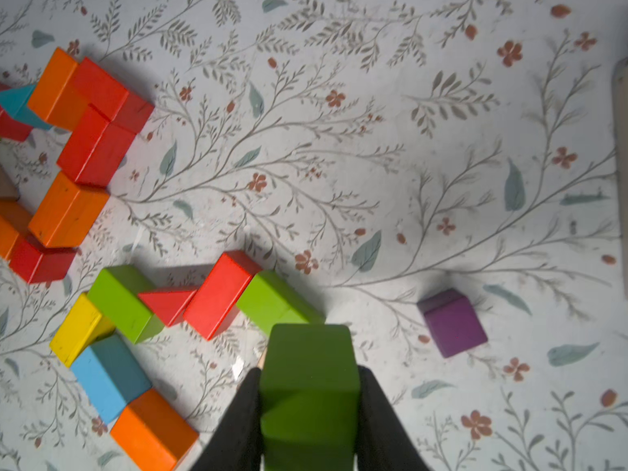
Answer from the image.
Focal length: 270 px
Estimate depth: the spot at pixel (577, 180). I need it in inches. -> 7.3 in
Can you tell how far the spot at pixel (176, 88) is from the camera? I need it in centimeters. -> 25.2 cm
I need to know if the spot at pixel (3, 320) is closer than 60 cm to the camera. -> Yes
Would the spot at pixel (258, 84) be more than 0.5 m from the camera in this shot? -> No
